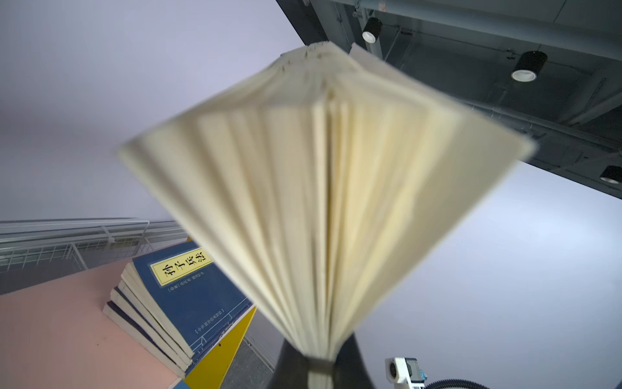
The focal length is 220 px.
The point at (239,15) — depth (inches)? Return JSON. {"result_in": 17.3}
Need the closer of the point at (542,56) and the point at (89,229) to the camera. Return JSON. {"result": "point at (89,229)"}
Can you tell me whether the point at (166,335) or the point at (527,261) is closer to the camera? Return JSON. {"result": "point at (166,335)"}
how far apart the point at (542,56) and the point at (115,333)
[inches] Return JSON. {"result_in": 94.7}
distance camera the point at (115,333)
[inches] Return JSON. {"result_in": 10.0}
Estimate how far from the lens the point at (173,281) is. [inches] Return JSON. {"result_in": 11.2}
